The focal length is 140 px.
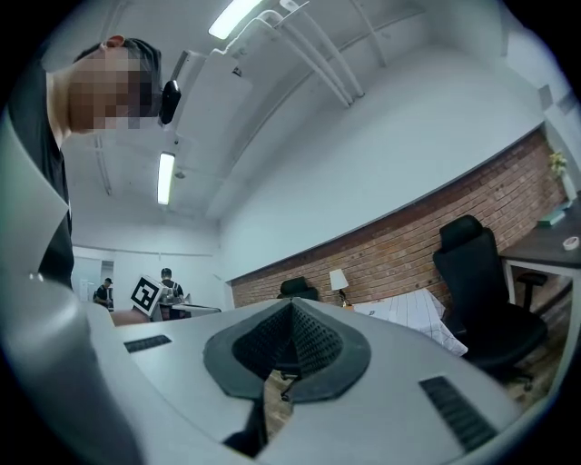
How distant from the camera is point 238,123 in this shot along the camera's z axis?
1.650 meters

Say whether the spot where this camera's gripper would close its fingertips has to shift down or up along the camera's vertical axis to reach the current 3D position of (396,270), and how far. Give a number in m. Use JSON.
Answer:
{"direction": "down", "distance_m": 0.283}

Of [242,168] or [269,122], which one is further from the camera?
[242,168]

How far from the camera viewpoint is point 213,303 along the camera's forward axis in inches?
106.41

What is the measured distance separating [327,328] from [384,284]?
4.327 ft

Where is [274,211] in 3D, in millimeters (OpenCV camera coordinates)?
(-239, -289, 1956)

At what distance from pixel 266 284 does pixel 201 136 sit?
259.2cm

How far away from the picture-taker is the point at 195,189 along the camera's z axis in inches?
99.71

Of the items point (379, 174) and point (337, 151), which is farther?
point (337, 151)

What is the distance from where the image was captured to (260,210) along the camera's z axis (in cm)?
222.8

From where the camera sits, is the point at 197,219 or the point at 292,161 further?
the point at 197,219

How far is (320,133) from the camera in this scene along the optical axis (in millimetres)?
1506

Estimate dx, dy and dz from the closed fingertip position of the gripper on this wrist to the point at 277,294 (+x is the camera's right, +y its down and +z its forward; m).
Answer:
(-0.200, 0.907, 1.835)

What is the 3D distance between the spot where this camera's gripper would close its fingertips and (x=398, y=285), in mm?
1313

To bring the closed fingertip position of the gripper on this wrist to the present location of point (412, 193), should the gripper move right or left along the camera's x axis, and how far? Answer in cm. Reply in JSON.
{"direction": "right", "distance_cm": 95.1}

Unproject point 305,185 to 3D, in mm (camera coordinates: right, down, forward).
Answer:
(175, -550, 1604)

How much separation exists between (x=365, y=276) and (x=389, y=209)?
64.5 cm

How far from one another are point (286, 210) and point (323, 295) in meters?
1.148

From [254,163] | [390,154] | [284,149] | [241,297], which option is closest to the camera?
[390,154]

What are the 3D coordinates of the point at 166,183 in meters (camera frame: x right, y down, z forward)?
(-2.045, -0.775, 1.721)

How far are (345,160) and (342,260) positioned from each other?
1034mm

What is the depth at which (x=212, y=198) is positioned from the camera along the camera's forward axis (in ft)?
9.641

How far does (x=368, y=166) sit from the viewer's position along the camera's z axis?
110.3cm

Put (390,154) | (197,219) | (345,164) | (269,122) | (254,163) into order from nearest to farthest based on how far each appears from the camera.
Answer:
(390,154) → (345,164) → (269,122) → (254,163) → (197,219)

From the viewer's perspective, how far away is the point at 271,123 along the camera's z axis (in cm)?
168.2

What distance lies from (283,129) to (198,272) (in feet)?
11.153

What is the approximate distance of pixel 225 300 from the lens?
289.1cm
